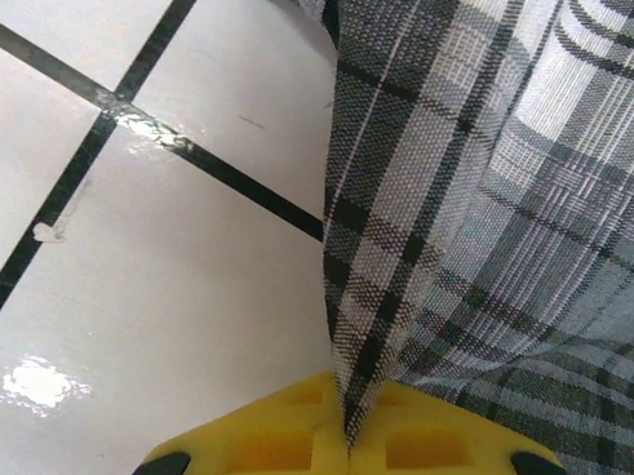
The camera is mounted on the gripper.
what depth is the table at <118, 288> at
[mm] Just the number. 106
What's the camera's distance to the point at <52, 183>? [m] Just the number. 0.102
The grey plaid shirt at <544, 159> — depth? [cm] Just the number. 10.2
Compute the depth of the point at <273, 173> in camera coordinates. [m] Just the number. 0.108
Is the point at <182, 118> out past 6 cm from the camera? yes
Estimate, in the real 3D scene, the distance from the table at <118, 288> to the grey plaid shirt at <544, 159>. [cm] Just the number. 9.1
